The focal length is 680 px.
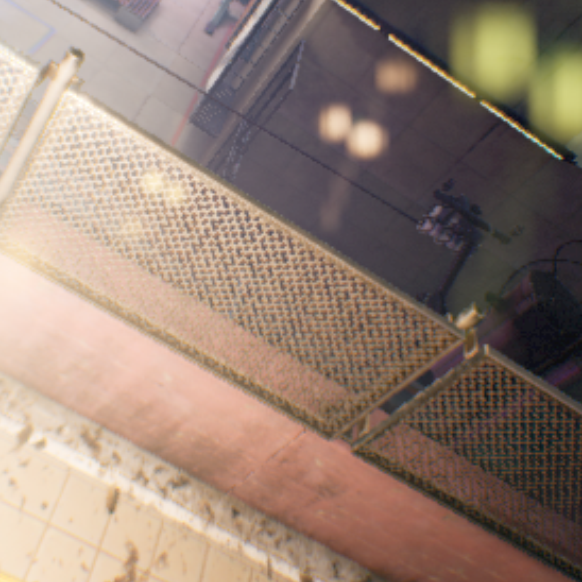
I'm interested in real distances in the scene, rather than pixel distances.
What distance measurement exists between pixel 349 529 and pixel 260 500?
0.65 m

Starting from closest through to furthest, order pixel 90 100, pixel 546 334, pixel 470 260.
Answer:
pixel 90 100, pixel 546 334, pixel 470 260

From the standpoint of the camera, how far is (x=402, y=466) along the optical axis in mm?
4565

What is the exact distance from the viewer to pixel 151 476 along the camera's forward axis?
189 inches

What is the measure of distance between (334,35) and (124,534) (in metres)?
11.8

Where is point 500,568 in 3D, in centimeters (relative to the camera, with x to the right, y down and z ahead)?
(140, 181, 522)

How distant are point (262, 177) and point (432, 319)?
1334 centimetres

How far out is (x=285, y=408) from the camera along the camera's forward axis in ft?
14.2

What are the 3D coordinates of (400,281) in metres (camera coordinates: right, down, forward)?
(2.81, -0.44, 18.32)

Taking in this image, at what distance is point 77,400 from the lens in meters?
4.60

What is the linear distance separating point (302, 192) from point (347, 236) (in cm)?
172

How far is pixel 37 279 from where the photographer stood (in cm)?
389

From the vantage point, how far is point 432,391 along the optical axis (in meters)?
4.01

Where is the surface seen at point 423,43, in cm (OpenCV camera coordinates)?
(278, -527, 1378)

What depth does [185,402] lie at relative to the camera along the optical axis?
4463 millimetres

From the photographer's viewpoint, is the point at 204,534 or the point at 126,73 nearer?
the point at 204,534

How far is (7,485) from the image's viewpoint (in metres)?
4.21

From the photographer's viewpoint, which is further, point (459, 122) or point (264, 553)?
point (459, 122)

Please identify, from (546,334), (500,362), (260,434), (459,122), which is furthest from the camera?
(459,122)

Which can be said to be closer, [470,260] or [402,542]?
[402,542]

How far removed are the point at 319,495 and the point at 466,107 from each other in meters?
11.7

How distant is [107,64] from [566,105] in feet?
38.0

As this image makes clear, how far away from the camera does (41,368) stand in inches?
174
